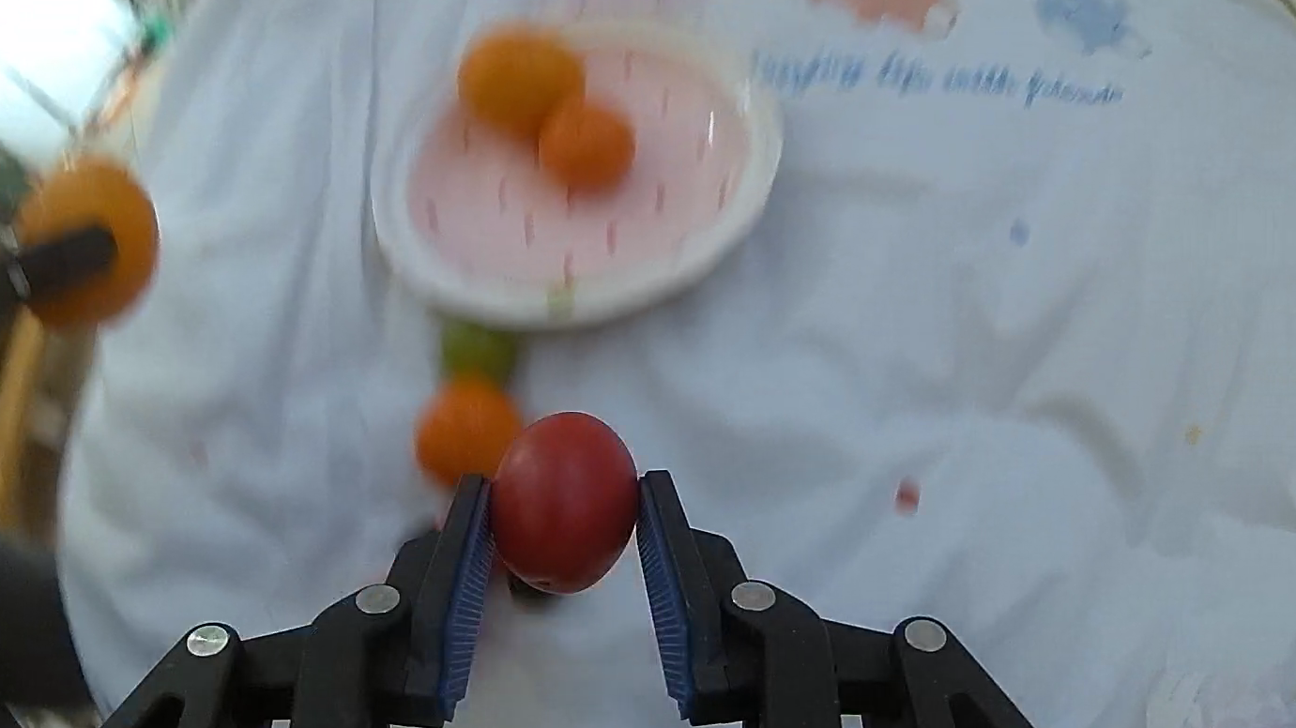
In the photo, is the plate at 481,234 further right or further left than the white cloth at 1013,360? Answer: left
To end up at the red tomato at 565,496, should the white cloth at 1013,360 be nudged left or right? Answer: left
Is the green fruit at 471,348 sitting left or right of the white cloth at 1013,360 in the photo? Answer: left
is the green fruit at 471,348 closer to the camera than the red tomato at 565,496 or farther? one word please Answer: farther
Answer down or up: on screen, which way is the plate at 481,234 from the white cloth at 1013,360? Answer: up
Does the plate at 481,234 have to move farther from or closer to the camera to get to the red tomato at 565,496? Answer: closer
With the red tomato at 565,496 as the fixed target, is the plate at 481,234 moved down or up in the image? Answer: down
